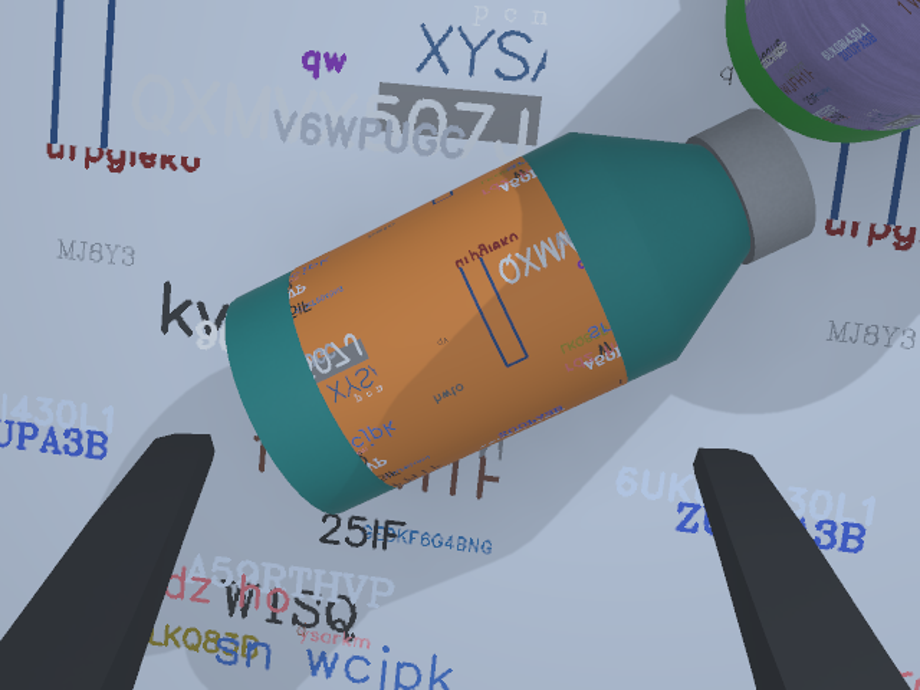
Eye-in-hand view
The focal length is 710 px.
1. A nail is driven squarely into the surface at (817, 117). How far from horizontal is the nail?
1°
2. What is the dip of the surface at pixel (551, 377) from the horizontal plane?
37°
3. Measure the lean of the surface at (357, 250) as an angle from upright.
30°
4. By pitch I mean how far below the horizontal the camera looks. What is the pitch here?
84°
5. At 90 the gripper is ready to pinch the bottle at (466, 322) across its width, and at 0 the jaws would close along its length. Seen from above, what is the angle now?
27°
